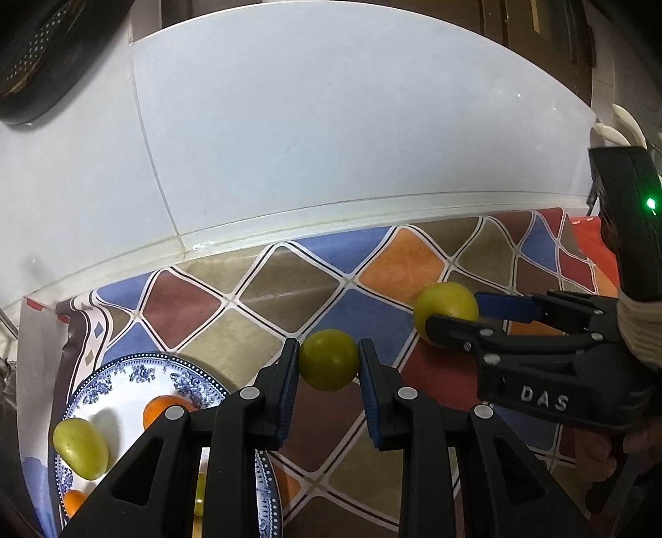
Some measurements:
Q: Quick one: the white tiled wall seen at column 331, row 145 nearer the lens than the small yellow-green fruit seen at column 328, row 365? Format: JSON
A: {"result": false}
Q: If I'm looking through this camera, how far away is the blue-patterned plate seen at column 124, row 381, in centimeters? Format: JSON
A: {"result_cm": 15.0}
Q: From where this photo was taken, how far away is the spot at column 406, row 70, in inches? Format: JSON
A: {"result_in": 5.8}
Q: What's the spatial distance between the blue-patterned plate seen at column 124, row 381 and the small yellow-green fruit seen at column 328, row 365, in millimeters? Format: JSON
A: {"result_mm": 182}
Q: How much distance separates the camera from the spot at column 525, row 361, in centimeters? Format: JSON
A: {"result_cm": 7.6}
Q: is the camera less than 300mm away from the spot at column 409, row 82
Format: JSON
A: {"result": true}
